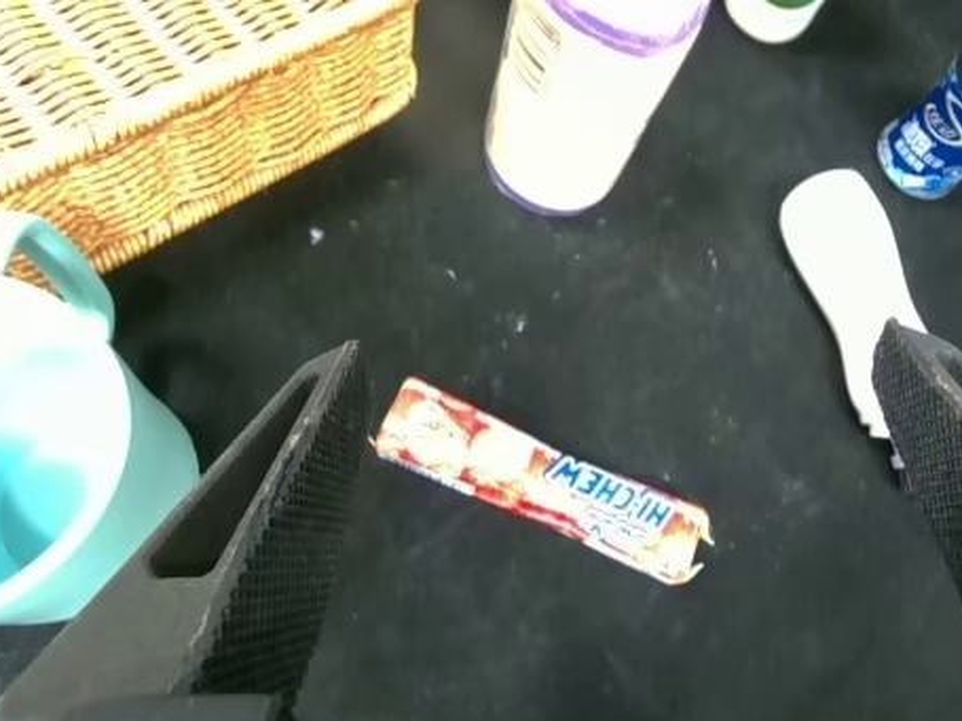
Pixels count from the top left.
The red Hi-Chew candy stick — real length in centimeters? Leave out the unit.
12.3

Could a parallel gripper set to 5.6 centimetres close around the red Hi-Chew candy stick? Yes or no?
yes

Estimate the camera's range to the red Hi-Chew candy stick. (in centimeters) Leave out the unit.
24.8

